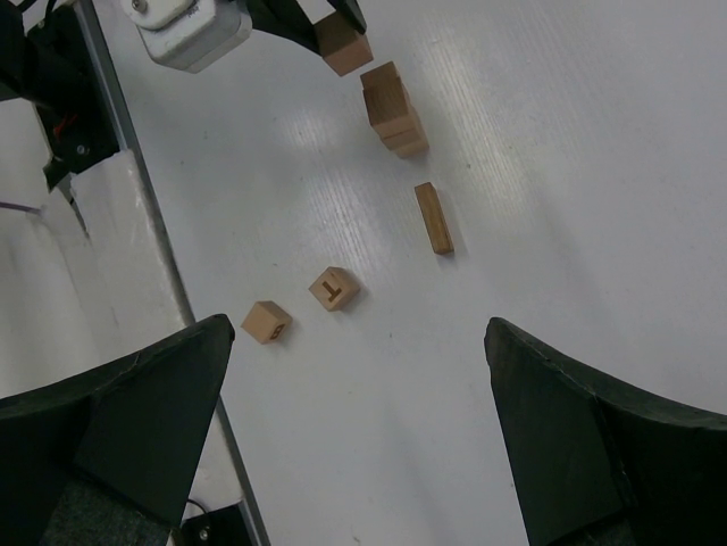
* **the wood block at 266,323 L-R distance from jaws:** 3.8 inches left
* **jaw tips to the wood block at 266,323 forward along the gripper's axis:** 5.8 inches
